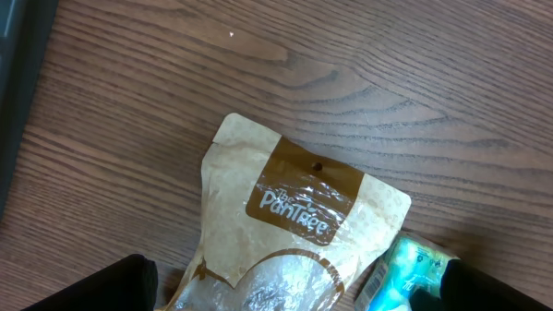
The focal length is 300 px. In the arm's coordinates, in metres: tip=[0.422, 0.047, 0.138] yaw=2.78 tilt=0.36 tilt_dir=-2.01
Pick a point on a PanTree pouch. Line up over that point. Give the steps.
PanTree pouch: at (302, 217)
Where the gripper would land: (290, 197)
Offset right in the picture ≈ 0.009 m
Offset up in the picture ≈ -0.015 m
Picture right, in the arm's axes = (cos(yaw), sin(yaw)) = (cos(2.78), sin(2.78)) = (-0.935, 0.354)
Picture up, in the arm's axes = (-sin(yaw), cos(yaw)) = (-0.354, -0.935)
Move = offset right × picture right + offset up × picture up = 0.009 × (-0.935, 0.354) + (-0.015) × (-0.354, -0.935) = (-0.003, 0.017) m
Target = tip + move = (0.422, 0.047) + (-0.003, 0.017) = (0.419, 0.064) m
Length of the move = √((-0.003)² + 0.017²) = 0.017 m
Lined up already (within 0.02 m)? 0.017 < 0.02, so yes
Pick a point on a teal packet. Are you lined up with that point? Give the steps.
Teal packet: at (411, 266)
Where the gripper would land: (290, 197)
Offset right in the picture ≈ 0.088 m
Offset up in the picture ≈ -0.050 m
Picture right, in the arm's axes = (cos(yaw), sin(yaw)) = (cos(2.78), sin(2.78)) = (-0.935, 0.354)
Picture up, in the arm's axes = (-sin(yaw), cos(yaw)) = (-0.354, -0.935)
Move = offset right × picture right + offset up × picture up = 0.088 × (-0.935, 0.354) + (-0.050) × (-0.354, -0.935) = (-0.065, 0.078) m
Target = tip + move = (0.422, 0.047) + (-0.065, 0.078) = (0.357, 0.125) m
Length of the move = √((-0.065)² + 0.078²) = 0.102 m
Lined up (within 0.02 m)? 0.102 ≥ 0.02, so no
